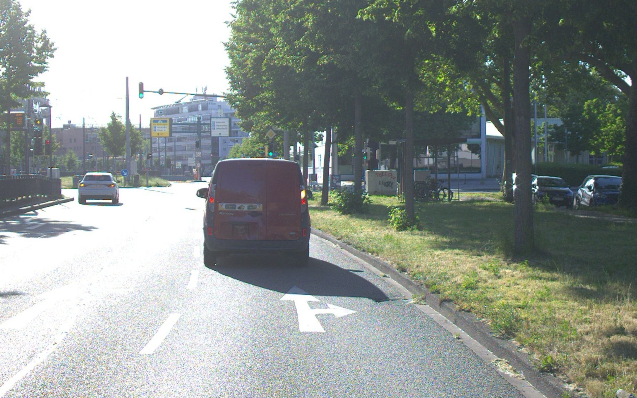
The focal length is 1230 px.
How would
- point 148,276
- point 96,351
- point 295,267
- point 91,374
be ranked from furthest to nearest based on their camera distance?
point 295,267, point 148,276, point 96,351, point 91,374

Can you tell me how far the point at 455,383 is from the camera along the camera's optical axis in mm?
9598

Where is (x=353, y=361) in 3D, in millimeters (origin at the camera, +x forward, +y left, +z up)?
(10539, -300, -1389)

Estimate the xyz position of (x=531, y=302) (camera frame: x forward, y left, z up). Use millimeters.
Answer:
(13693, -2372, -1151)

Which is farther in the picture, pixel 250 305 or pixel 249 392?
pixel 250 305

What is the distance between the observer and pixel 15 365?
10.0 meters

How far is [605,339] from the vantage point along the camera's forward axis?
1062cm

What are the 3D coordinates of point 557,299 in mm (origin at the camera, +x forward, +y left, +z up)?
(13304, -2594, -1078)

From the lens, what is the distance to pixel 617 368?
8.95m

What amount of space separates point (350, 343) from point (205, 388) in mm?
2873

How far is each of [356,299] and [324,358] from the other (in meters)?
5.41

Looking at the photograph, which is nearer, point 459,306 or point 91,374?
point 91,374

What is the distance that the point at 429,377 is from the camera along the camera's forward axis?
980 cm

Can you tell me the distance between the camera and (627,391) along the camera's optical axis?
27.2ft

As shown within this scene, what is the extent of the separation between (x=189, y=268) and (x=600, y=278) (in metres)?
7.09

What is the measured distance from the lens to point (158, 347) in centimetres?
1126

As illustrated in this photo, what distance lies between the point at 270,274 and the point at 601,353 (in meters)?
10.4

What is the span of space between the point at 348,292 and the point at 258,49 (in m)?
40.9

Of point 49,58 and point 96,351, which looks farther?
point 49,58

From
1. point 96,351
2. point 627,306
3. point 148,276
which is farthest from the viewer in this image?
point 148,276

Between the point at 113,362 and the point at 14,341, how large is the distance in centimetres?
154

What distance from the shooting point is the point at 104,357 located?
10575 millimetres

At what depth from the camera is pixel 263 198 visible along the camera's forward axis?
1924cm
